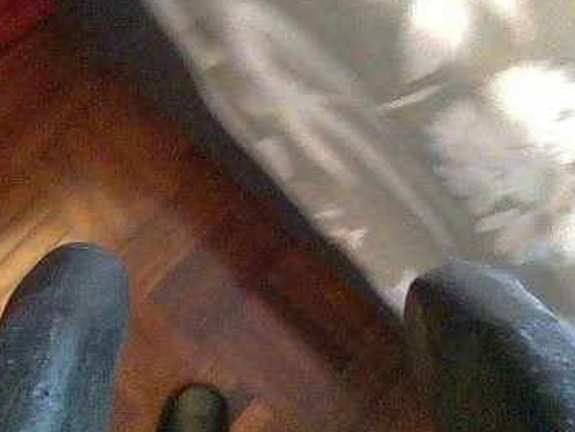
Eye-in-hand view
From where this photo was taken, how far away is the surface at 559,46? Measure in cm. ~29.5 centimeters.
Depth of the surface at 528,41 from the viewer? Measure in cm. ~29.5 centimeters.
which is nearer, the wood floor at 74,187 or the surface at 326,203 The surface at 326,203.
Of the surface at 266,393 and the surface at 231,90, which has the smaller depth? The surface at 231,90.
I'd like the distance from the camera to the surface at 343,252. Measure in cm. ~48.6 centimeters.
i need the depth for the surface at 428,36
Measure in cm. ~30.2 centimeters.
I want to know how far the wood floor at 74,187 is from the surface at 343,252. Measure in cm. ~30.5 centimeters.
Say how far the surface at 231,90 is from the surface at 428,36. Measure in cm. ~13.4 centimeters.
